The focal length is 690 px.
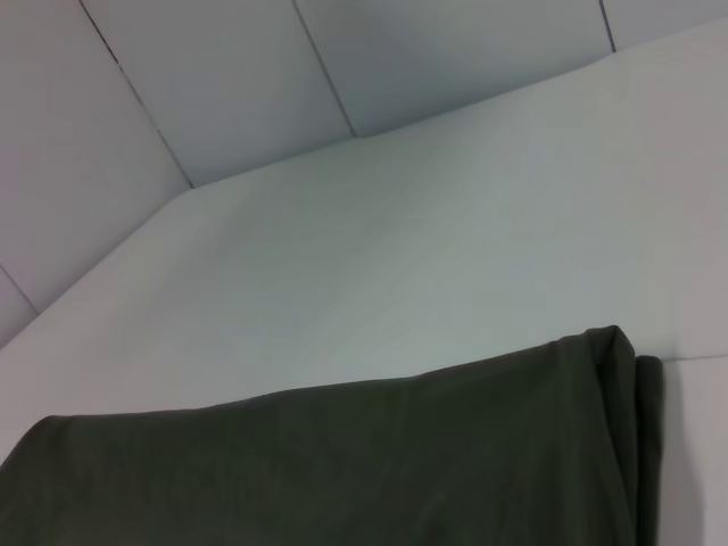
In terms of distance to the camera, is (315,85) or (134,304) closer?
(134,304)

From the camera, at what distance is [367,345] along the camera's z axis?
1.758ft

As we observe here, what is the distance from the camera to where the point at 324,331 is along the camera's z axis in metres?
0.58

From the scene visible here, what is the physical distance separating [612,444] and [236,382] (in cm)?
33.8

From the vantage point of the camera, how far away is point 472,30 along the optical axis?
2.978ft

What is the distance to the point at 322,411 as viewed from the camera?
48.5cm

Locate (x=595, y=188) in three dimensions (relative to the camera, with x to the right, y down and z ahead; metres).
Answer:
(0.192, -0.075, 0.595)

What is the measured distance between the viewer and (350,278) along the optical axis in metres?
0.65

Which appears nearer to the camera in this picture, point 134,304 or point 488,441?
point 488,441

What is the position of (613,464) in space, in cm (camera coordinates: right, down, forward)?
(10.8, 8.5, 31.0)

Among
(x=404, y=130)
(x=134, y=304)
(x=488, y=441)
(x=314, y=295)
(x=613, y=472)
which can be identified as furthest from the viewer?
(x=404, y=130)

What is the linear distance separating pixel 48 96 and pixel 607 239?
899 millimetres

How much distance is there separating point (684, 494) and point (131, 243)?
0.98 metres

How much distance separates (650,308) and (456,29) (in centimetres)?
59.9

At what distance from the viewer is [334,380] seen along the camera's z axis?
51.3 cm

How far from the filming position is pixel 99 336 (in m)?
0.82

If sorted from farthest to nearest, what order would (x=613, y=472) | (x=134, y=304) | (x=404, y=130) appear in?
(x=404, y=130)
(x=134, y=304)
(x=613, y=472)

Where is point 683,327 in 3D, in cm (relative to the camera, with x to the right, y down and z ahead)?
(18.0, 3.0, 40.2)

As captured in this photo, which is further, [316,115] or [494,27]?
[316,115]

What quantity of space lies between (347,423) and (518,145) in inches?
16.67

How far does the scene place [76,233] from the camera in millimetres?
1094

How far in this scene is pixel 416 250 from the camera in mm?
642

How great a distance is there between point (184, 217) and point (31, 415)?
0.47 m
